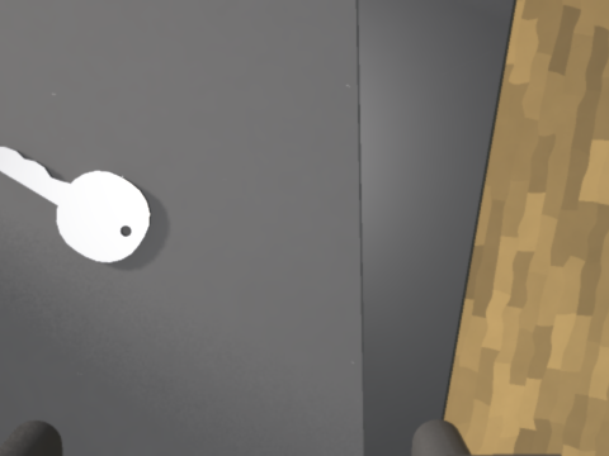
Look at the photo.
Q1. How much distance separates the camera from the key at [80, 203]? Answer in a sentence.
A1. The depth is 8.1 inches.

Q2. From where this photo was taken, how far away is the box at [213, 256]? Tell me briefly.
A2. 8.4 inches, roughly.

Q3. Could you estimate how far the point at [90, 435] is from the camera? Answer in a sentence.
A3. The depth is 8.7 inches.

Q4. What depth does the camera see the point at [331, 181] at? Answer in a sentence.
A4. The camera is 8.3 inches from the point at [331, 181].

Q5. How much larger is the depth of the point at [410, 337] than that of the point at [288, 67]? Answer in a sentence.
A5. The gap is 3.5 inches.

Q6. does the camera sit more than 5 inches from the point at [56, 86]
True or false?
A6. true

